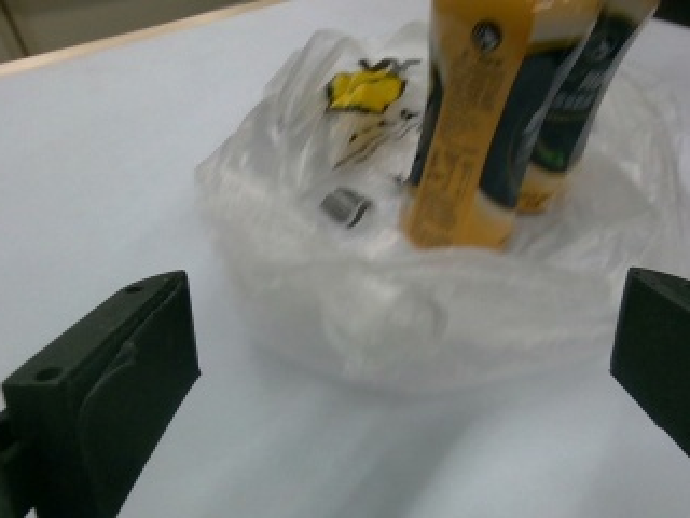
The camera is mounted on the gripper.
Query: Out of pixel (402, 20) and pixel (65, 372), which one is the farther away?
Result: pixel (402, 20)
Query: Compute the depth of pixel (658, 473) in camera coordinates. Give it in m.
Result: 0.173
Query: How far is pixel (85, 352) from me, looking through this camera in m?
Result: 0.066
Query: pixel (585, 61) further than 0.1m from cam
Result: yes
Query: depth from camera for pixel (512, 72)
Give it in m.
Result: 0.164
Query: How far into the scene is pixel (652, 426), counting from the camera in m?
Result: 0.186
